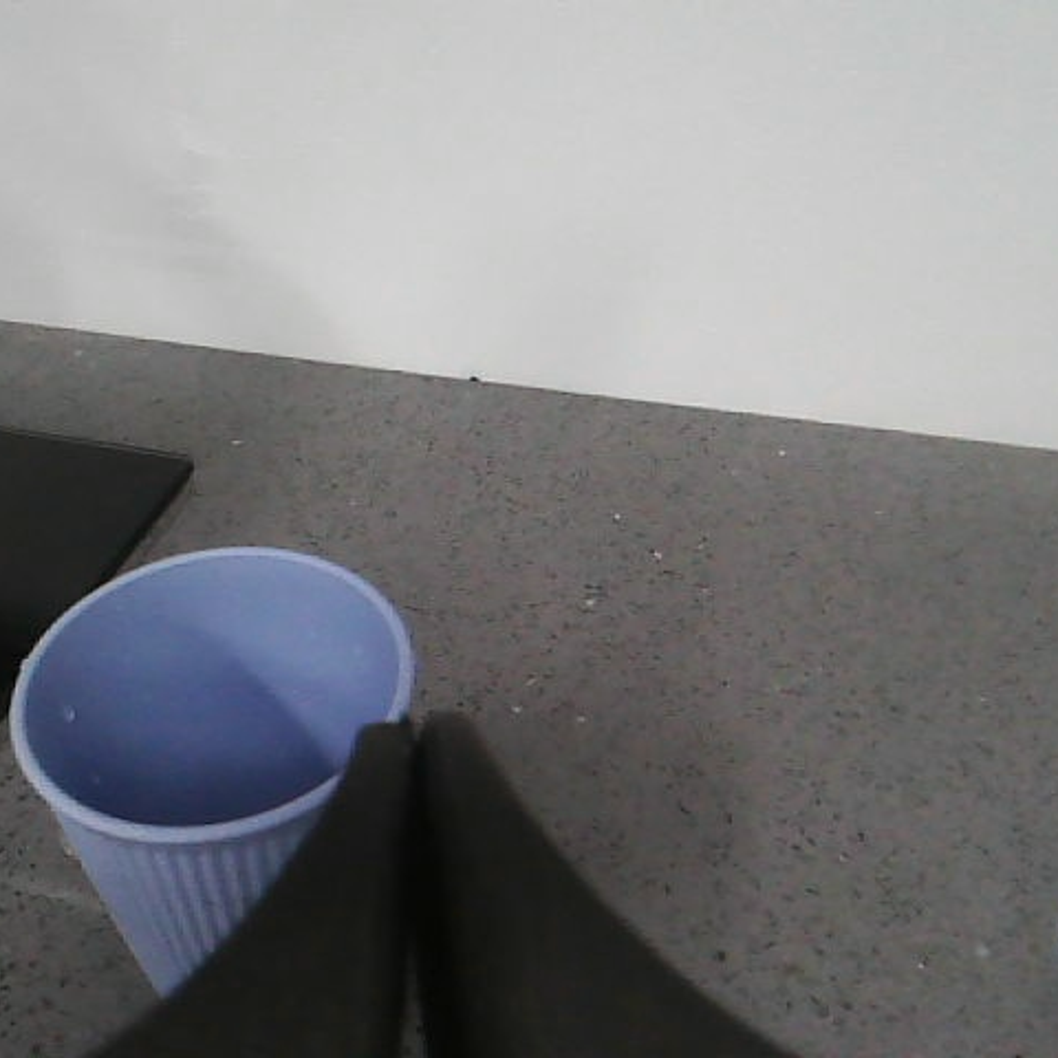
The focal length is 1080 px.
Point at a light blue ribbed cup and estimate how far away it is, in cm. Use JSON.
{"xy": [188, 710], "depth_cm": 26.8}
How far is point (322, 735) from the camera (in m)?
0.27
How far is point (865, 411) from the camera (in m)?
0.48
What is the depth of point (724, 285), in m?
0.46
